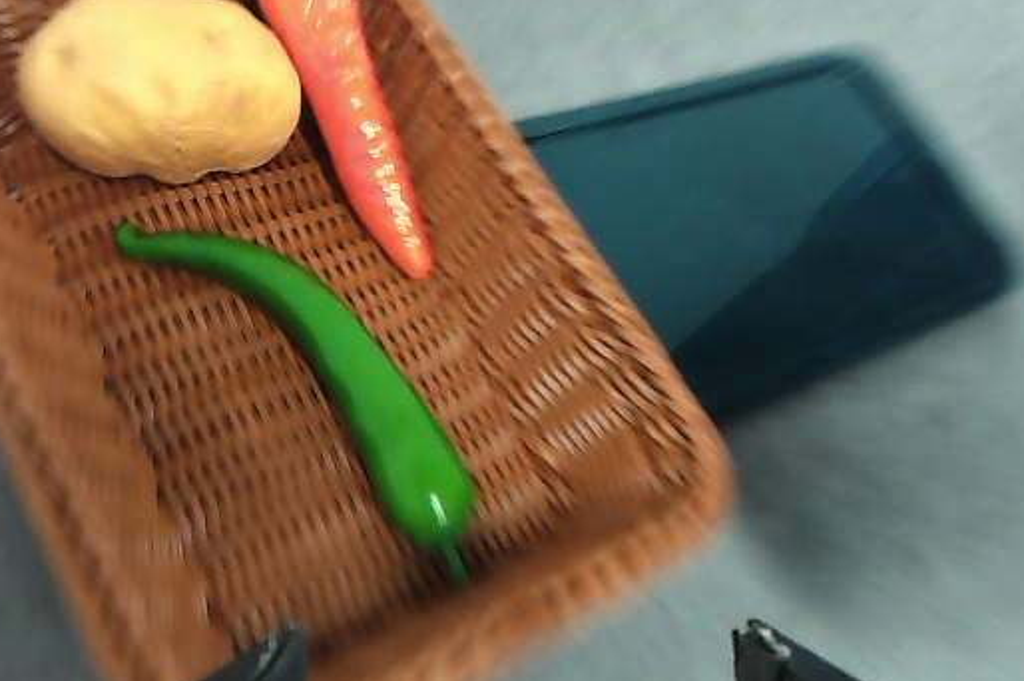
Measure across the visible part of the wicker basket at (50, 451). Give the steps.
True size ~ 20.7 cm
Edge pixels: (7, 451), (511, 126)
Apparent size = sqrt((511 - 7)**2 + (451 - 126)**2) = 600 px
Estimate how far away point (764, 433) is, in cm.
39.2
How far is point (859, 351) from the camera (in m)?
0.424
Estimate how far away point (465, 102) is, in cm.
34.3
